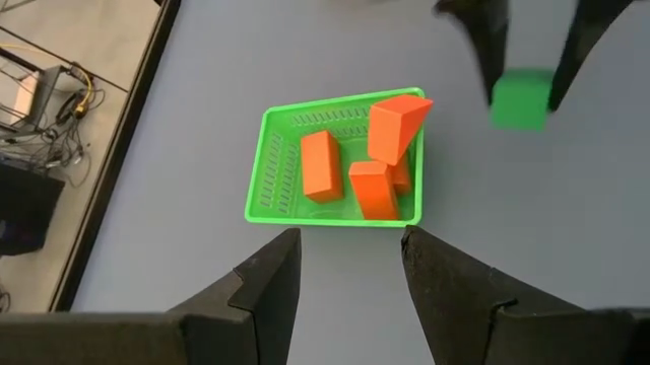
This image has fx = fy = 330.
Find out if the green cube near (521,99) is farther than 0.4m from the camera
No.
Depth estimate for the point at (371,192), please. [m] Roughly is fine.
0.26
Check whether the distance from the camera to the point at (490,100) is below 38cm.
Yes.
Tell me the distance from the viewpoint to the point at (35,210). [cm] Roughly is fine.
200
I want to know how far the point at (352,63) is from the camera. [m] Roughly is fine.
0.37
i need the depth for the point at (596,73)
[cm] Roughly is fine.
27
